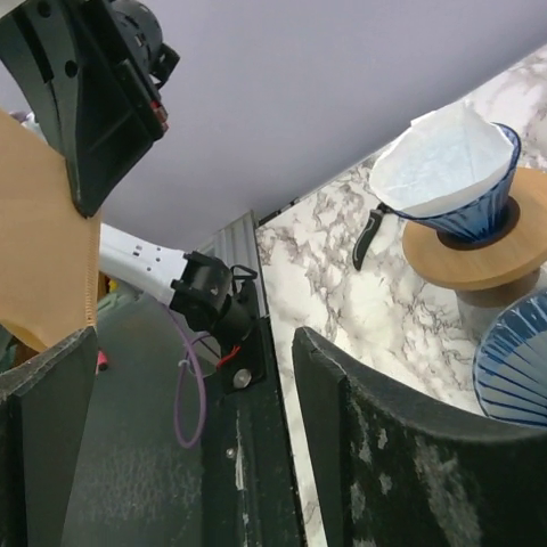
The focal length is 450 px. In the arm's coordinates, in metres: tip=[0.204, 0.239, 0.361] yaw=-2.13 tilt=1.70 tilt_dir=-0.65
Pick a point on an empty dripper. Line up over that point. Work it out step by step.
Empty dripper: pixel (527, 365)
Where the gripper would land: below the picture
Offset right in the picture ≈ 0.093 m
Offset up in the picture ≈ 0.050 m
Picture right, in the arm's axes = (cos(yaw), sin(yaw)) = (cos(-2.13), sin(-2.13)) = (-0.531, -0.848)
Picture up, in the arm's axes = (-sin(yaw), cos(yaw)) = (0.848, -0.531)
Move = offset right × picture right + offset up × picture up = 0.093 × (-0.531, -0.848) + 0.050 × (0.848, -0.531) = (-0.007, -0.105) m
New position = tip + move = (0.204, 0.239) + (-0.007, -0.105) = (0.197, 0.134) m
Length of the move = √((-0.007)² + (-0.105)²) = 0.105 m
Lined up already (within 0.02 m)? 0.105 ≥ 0.02, so no
